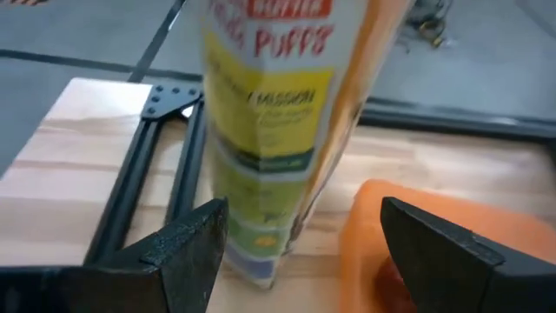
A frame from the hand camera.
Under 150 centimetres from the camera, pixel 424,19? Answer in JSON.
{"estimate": false}
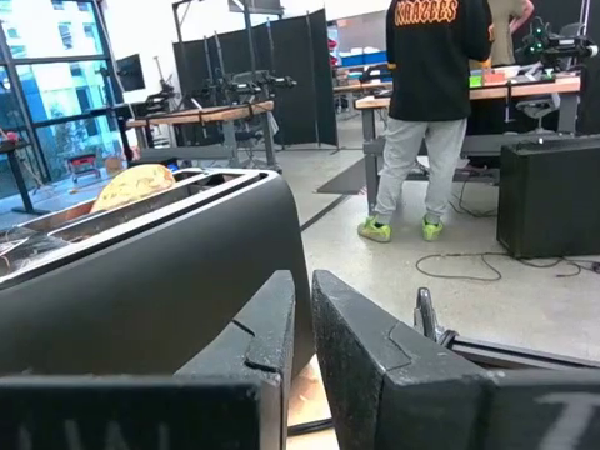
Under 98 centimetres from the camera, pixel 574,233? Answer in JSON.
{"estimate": false}
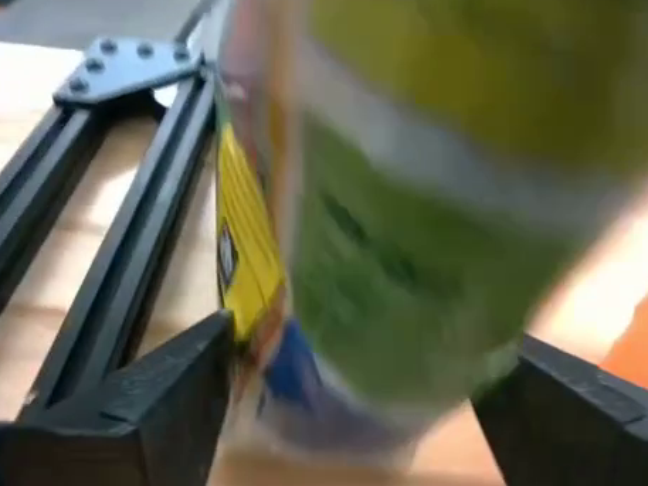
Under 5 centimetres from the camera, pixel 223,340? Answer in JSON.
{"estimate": false}
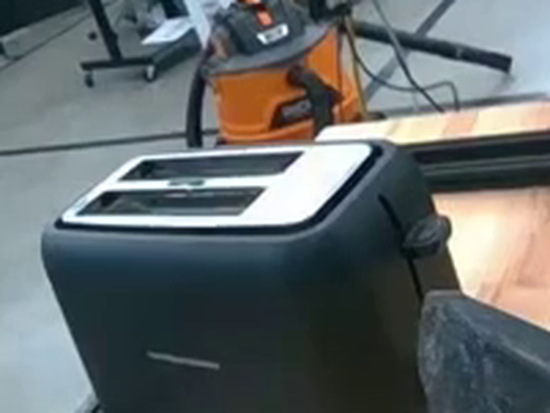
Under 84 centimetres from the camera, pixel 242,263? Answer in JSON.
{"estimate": true}
